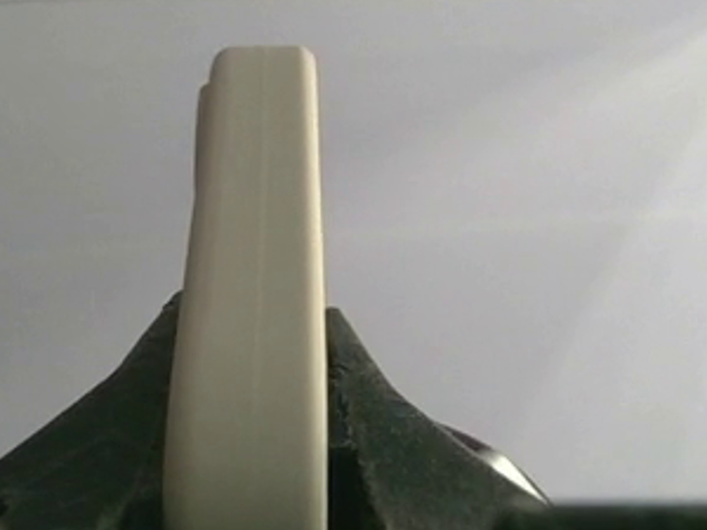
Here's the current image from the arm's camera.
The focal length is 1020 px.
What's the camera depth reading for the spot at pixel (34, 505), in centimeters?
7.5 cm.
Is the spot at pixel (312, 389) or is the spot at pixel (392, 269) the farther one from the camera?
The spot at pixel (392, 269).
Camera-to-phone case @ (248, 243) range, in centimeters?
9.6 cm.
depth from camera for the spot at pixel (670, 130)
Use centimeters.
96.6 cm.
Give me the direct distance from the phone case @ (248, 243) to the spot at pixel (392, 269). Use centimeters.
77.5 cm.
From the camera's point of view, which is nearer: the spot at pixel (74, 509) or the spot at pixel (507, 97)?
The spot at pixel (74, 509).
